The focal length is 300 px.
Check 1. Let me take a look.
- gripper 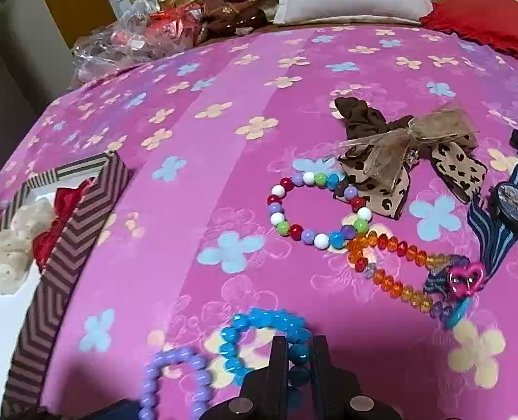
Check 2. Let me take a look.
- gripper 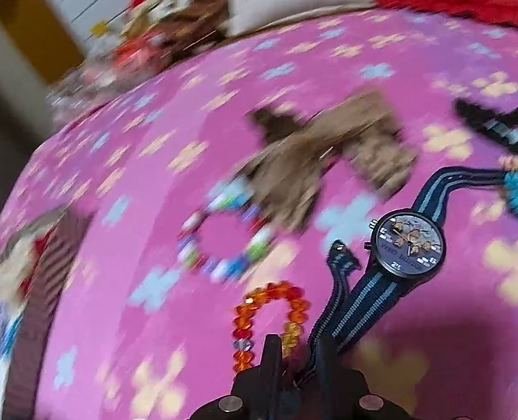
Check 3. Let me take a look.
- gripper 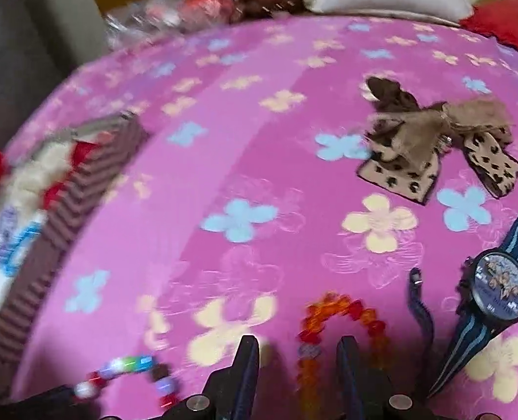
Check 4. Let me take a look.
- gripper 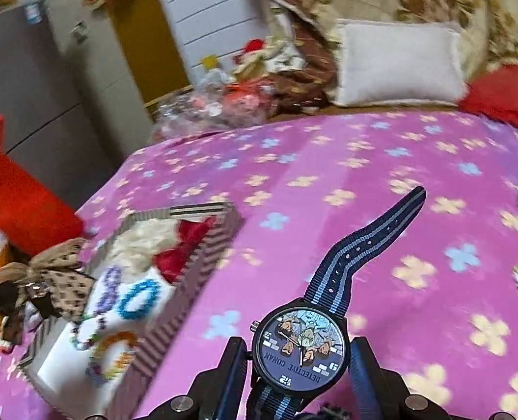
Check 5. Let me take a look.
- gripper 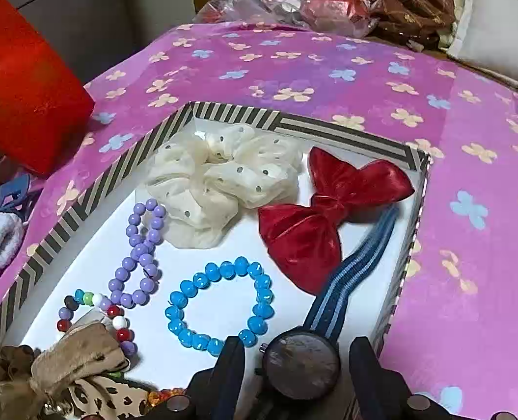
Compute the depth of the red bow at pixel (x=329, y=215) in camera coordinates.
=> 18.4cm
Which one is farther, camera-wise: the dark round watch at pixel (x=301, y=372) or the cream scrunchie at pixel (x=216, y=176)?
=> The cream scrunchie
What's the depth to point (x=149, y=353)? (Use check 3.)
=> 14.1cm
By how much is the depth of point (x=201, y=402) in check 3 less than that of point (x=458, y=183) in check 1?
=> 11.0cm
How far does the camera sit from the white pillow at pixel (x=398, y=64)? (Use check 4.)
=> 78.0cm
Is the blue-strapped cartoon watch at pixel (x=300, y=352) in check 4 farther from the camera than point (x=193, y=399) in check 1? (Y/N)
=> N
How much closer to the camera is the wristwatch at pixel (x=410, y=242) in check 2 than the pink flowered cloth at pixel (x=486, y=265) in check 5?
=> 3.5cm
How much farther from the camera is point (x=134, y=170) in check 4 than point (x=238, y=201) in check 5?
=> 59.8cm
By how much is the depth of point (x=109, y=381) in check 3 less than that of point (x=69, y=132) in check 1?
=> 38.6cm
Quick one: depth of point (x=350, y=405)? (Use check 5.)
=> 11.9cm
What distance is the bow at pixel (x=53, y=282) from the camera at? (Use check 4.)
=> 23.6cm
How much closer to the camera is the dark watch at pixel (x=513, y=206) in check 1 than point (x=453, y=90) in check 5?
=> 21.6cm
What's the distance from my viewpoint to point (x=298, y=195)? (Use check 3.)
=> 18.8cm
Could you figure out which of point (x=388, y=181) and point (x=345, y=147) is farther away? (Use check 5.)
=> Point (x=345, y=147)
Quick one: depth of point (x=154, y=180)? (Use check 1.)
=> 28.6cm
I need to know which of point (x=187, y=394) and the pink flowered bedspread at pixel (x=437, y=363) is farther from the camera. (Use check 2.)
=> Point (x=187, y=394)
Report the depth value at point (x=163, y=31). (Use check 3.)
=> 76.4cm
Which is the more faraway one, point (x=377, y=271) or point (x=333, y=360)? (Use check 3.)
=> Point (x=377, y=271)
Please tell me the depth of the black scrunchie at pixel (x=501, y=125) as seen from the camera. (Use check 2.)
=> 16.0cm
